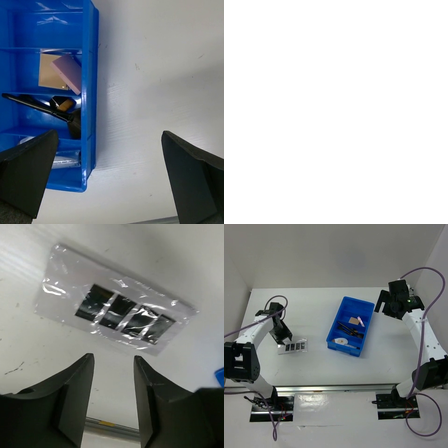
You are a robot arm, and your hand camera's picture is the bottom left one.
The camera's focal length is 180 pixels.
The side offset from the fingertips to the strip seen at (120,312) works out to 0.2 inches to the right.
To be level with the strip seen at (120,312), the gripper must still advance 2.9 inches.
